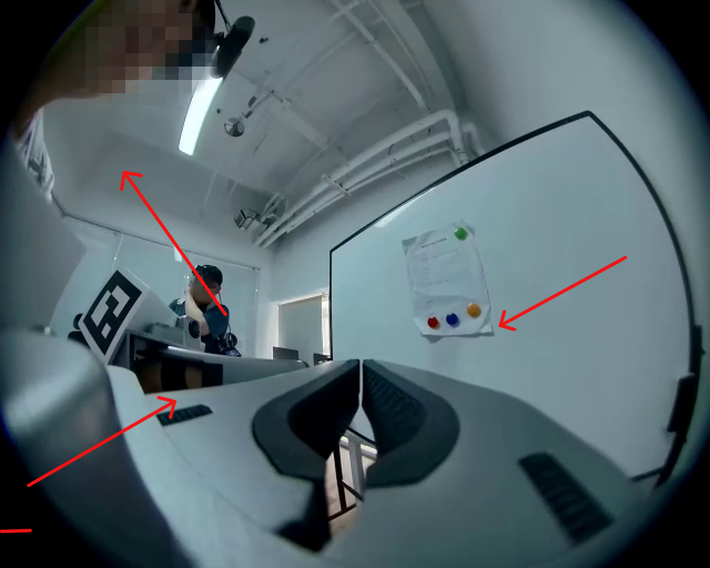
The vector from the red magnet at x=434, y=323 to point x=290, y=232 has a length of 3.04 metres.
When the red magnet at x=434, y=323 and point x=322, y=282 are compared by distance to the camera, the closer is the red magnet at x=434, y=323.
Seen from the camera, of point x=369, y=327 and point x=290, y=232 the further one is point x=290, y=232.
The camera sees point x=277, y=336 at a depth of 2.75 metres.
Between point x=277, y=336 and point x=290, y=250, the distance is 1.55 metres.
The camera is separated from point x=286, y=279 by 2.67 metres.
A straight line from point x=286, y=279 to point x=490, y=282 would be 2.79 metres long.
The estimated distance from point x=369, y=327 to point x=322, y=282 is 1.58 metres.
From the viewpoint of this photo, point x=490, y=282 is 0.33 metres away.
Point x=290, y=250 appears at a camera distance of 2.77 metres.
